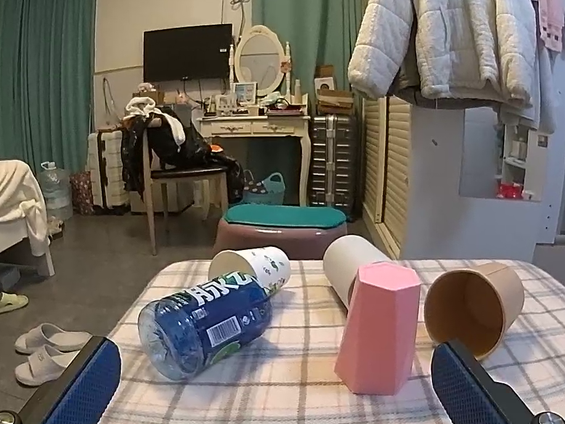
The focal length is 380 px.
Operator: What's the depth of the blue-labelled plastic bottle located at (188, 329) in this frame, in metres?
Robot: ~0.285 metres
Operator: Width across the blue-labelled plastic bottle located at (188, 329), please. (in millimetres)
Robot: ~67 millimetres
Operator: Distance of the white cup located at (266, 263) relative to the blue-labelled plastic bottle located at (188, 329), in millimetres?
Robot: ~151 millimetres
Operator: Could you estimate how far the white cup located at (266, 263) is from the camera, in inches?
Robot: ~16.4 inches
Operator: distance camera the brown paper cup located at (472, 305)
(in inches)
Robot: ~14.4 inches
